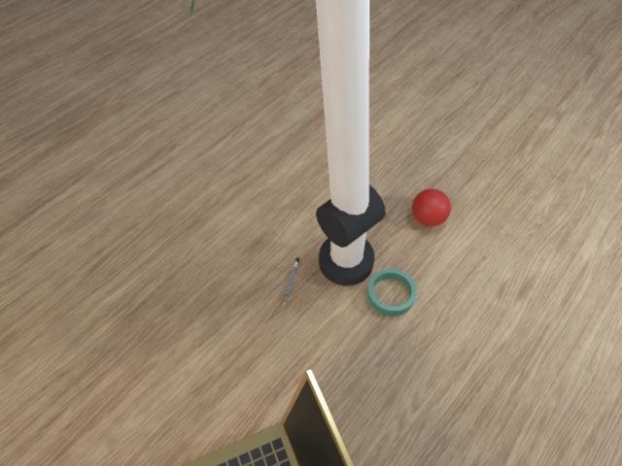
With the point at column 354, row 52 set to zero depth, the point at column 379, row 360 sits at 0.283 meters.
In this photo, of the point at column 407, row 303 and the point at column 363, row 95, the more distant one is the point at column 407, row 303.
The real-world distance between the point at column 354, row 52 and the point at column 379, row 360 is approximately 0.549 meters.
